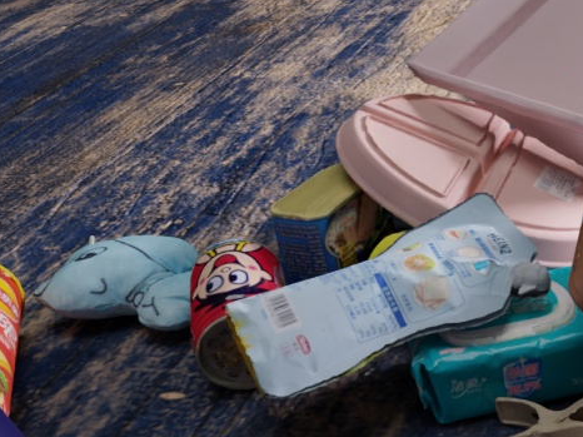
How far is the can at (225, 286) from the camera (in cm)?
77.1
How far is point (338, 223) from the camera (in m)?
0.809
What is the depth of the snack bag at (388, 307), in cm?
69.2
